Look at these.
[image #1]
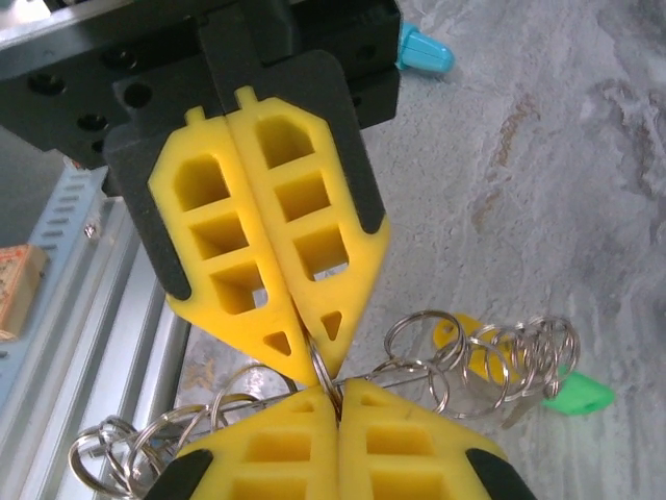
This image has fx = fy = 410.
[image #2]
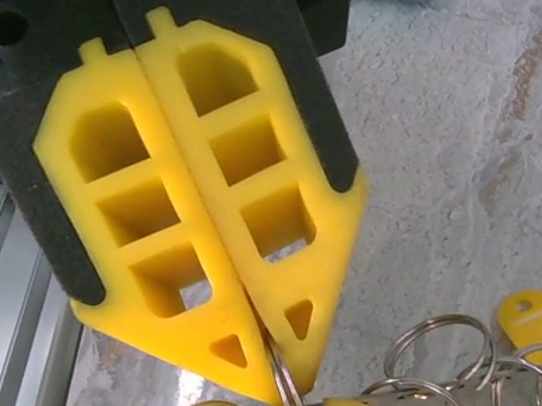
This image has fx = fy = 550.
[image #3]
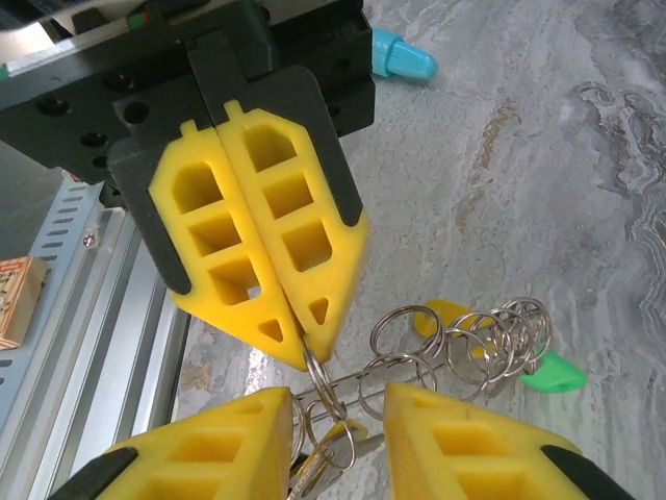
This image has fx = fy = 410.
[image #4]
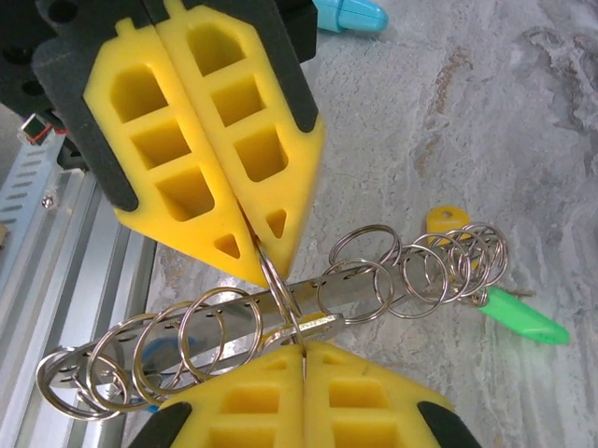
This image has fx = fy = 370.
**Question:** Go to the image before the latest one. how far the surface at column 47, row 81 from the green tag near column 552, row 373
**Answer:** About 8.3 inches.

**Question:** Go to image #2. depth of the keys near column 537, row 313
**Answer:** About 6.8 inches.

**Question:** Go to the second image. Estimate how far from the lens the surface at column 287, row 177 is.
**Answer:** About 3.5 inches.

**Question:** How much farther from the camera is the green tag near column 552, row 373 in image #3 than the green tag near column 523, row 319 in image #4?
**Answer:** 1.3 inches.

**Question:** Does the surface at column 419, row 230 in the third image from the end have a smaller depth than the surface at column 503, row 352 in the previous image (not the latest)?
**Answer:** No.

